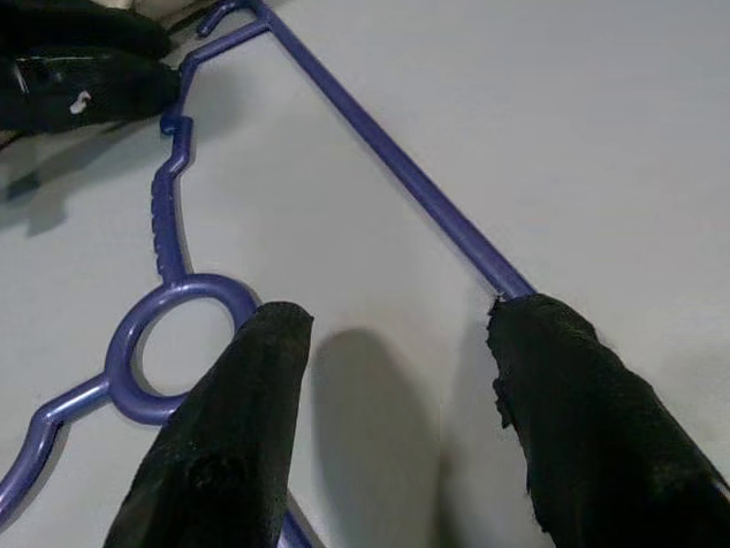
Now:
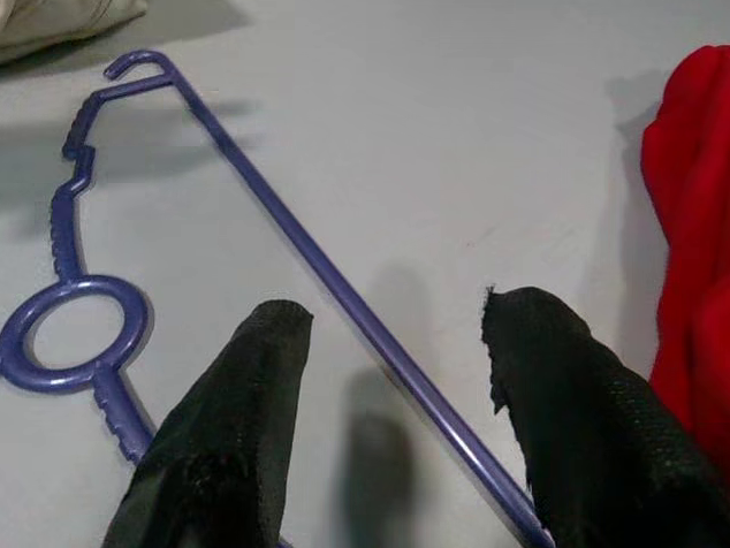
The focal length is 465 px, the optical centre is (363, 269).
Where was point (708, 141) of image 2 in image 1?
out of view
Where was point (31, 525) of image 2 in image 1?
out of view
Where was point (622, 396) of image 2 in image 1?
on the gripper
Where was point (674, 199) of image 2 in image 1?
out of view
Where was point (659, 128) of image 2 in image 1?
out of view
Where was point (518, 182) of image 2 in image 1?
out of view
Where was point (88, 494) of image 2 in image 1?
out of view
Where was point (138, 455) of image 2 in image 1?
out of view
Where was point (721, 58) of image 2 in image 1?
out of view
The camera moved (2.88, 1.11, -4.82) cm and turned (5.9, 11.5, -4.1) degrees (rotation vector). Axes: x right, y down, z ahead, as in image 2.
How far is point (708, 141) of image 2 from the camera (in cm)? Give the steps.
In image 1: out of view, so can't triangulate
Estimated depth ≈ 18.6 cm
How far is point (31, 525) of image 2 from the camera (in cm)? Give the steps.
In image 1: out of view, so can't triangulate
Estimated depth ≈ 11.8 cm
